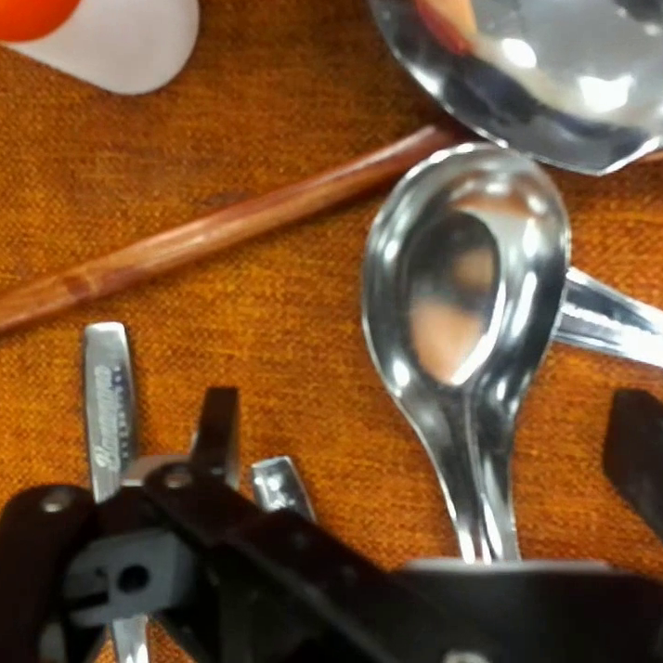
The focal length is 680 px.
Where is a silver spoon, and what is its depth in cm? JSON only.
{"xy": [469, 239], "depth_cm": 13.0}
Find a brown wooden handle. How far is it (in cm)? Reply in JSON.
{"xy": [27, 304], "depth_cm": 17.0}
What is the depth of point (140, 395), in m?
0.175
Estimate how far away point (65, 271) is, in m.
0.166
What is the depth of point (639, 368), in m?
0.143
